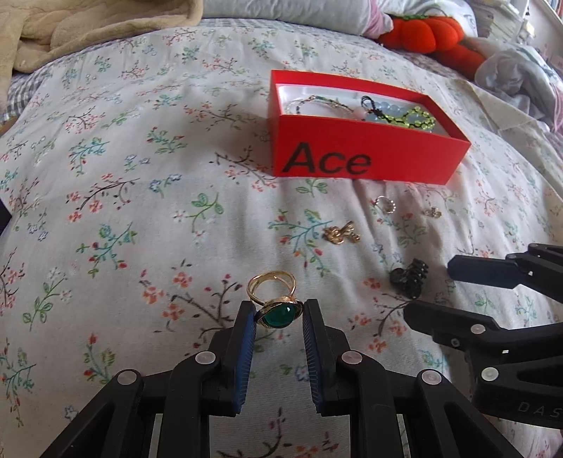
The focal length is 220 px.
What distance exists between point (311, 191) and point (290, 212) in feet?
0.10

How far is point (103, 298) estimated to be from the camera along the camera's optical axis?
0.12 metres

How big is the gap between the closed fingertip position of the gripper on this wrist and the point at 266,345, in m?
0.02

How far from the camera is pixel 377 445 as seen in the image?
0.04 m

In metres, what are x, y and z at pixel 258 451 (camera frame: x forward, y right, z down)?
(0.088, -0.011, 0.097)

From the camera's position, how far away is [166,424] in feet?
0.16

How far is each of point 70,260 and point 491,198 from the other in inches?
16.07

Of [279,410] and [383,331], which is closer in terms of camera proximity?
[279,410]

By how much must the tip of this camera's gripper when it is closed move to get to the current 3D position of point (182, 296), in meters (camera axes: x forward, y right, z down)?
(0.003, -0.055, -0.002)

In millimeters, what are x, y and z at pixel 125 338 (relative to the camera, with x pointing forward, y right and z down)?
(110, -82, 53)

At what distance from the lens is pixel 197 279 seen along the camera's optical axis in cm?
14.2

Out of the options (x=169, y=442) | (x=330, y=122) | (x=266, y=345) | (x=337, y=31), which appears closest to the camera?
(x=169, y=442)

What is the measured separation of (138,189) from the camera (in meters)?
0.17

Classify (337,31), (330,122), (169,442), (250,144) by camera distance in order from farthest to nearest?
1. (337,31)
2. (250,144)
3. (330,122)
4. (169,442)

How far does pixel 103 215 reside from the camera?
0.492 ft

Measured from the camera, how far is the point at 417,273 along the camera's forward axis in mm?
152

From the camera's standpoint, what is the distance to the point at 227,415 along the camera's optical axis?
6.3 cm

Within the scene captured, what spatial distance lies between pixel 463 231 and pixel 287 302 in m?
0.18

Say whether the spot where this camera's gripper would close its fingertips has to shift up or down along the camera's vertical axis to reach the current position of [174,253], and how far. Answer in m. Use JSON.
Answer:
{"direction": "up", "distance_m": 0.025}

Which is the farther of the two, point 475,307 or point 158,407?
point 475,307

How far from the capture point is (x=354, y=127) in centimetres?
17.0

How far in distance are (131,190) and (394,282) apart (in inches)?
7.73

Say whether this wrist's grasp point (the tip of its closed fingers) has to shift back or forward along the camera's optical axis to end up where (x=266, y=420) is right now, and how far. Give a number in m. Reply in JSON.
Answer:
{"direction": "back", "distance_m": 0.032}

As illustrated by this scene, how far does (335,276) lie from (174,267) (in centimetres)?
9.8

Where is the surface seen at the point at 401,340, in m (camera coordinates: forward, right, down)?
(0.132, 0.070, 0.061)

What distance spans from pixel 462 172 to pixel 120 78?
54.8cm

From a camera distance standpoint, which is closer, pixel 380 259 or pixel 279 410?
pixel 279 410
